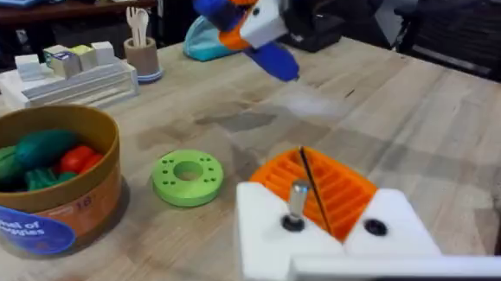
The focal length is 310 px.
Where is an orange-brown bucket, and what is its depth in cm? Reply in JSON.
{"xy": [49, 220], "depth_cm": 26.9}
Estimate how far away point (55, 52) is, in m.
0.497
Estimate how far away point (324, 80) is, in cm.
67.8
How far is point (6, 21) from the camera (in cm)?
118.2
